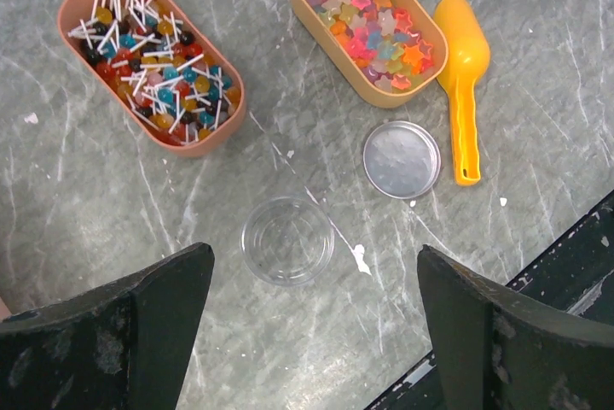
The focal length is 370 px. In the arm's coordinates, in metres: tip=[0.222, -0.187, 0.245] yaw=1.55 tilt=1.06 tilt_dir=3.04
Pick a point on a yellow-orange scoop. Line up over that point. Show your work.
Yellow-orange scoop: at (468, 61)
Where the gripper would land: (291, 262)
Error right in the picture: about 0.181 m
Error up in the picture: about 0.211 m
Picture right, in the arm's axes = (cos(yaw), sin(yaw)) = (cos(1.55), sin(1.55)) = (0.021, 1.000)
Picture up, in the arm's axes = (-sin(yaw), cos(yaw)) = (-1.000, 0.021)
Move = error right * picture right + error up * picture up = 0.181 * (0.021, 1.000) + 0.211 * (-1.000, 0.021) = (-0.207, 0.185) m
New position = tip + move = (0.222, -0.187) + (-0.207, 0.185) = (0.015, -0.002) m
Length of the move = sqrt((-0.207)^2 + 0.185^2) = 0.278 m
Already lined up (within 0.02 m)? 0.278 >= 0.02, so no
